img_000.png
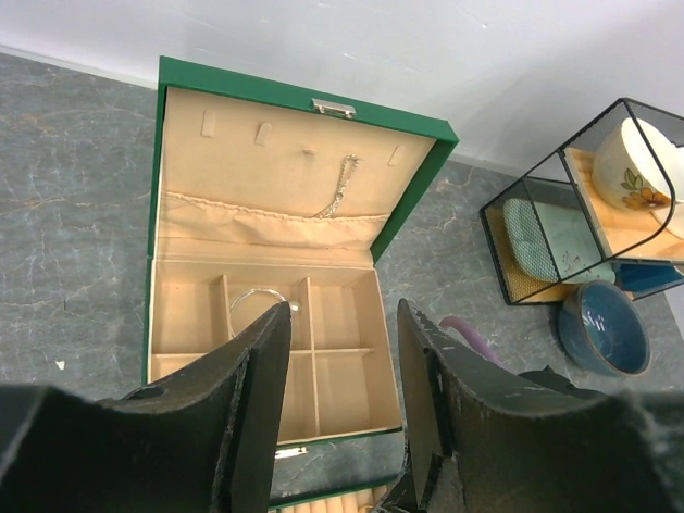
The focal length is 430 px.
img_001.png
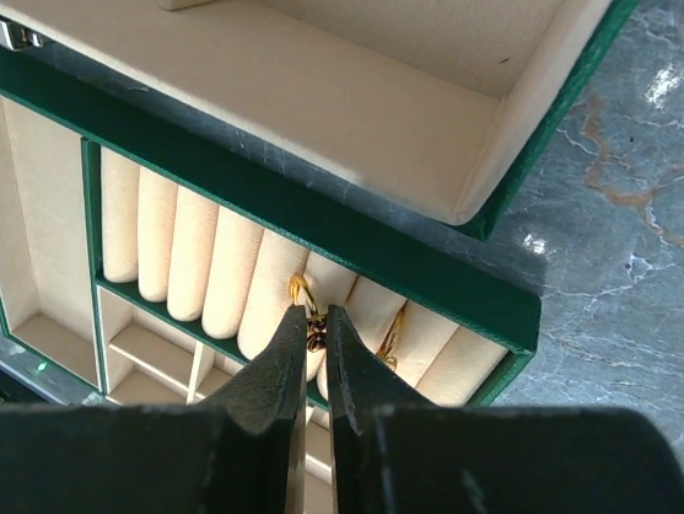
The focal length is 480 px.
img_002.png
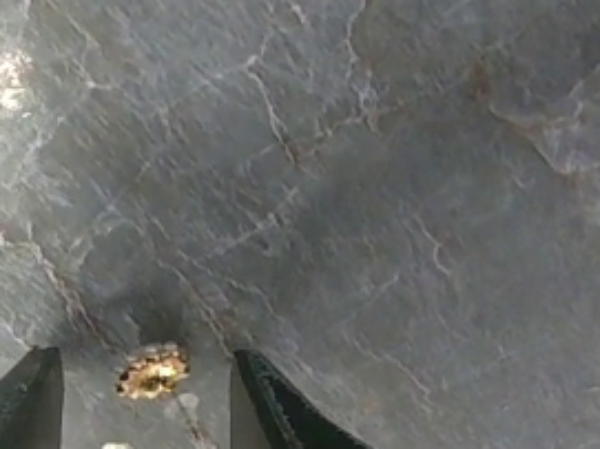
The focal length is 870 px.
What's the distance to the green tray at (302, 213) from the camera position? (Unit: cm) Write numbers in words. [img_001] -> Fifteen centimetres
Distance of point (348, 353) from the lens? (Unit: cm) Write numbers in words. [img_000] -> Forty-five centimetres
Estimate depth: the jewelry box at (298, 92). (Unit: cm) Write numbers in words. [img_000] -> Thirty centimetres
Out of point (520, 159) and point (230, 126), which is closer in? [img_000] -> Point (230, 126)
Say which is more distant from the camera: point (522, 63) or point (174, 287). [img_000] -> Point (522, 63)
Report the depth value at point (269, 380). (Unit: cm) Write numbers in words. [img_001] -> Nine centimetres
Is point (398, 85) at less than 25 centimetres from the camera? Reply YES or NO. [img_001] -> YES
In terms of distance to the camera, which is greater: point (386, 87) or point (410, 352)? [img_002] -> Point (410, 352)
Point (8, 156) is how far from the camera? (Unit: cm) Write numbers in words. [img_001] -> Nineteen centimetres
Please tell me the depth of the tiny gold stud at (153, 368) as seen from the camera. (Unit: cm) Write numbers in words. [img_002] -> Fifteen centimetres
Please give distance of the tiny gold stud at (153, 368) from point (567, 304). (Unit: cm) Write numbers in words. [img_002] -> Seven centimetres
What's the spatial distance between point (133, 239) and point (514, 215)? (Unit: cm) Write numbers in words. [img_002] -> Six centimetres
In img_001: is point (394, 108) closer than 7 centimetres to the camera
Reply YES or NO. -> NO
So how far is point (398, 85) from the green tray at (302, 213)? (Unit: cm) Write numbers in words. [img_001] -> Five centimetres
